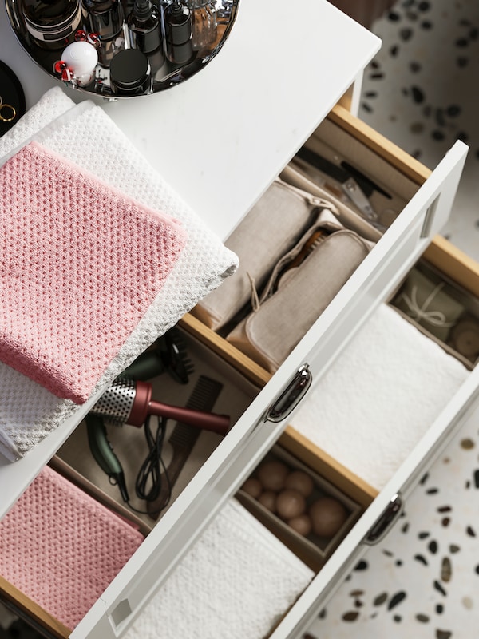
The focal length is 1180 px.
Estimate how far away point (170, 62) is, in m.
1.418
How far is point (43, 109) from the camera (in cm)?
138.5
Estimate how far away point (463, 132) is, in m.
2.123
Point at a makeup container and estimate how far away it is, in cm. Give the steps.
Position in the image: (130, 73)
Edge pixels: (130, 49), (130, 95)
Size in pixels = 95 - 49 = 46 px
True size ≈ 5.5 cm
Depth = focal length · true size / size in pixels = 1180 · 5.5 / 46 = 141.1 cm
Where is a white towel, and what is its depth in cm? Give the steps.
Position in the image: (380, 397)
Edge pixels: (332, 456), (426, 338)
Size in pixels = √((426 - 332)² + (456 - 338)²) = 151 px
True size ≈ 22.1 cm
Depth = focal length · true size / size in pixels = 1180 · 22.1 / 151 = 172.7 cm
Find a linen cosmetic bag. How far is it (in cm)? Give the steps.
Position in the image: (299, 292)
Edge pixels: (250, 356), (347, 230)
Size in pixels = √((347 - 250)² + (356 - 230)²) = 159 px
True size ≈ 21.4 cm
Depth = focal length · true size / size in pixels = 1180 · 21.4 / 159 = 158.8 cm
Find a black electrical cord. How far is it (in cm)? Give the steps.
Position in the image: (152, 468)
Edge pixels: (148, 513), (160, 417)
Size in pixels = √((160 - 148)² + (513 - 417)²) = 97 px
True size ≈ 13.7 cm
Depth = focal length · true size / size in pixels = 1180 · 13.7 / 97 = 166.7 cm
